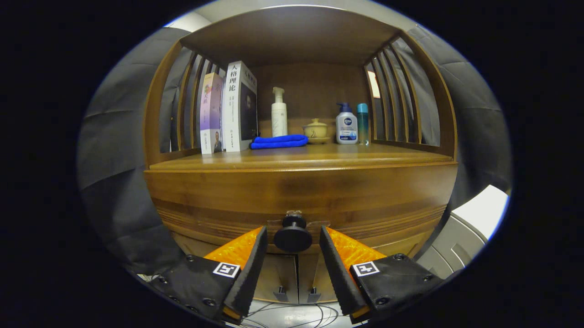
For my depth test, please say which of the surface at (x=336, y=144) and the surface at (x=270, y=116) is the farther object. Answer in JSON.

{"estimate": "surface at (x=270, y=116)"}

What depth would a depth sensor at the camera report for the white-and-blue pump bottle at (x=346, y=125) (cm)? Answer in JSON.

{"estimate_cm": 38.2}

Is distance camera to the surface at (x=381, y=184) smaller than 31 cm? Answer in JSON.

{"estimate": true}

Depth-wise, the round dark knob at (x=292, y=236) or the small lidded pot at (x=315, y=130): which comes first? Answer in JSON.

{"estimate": "round dark knob"}

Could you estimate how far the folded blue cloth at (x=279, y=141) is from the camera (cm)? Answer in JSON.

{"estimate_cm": 34.2}

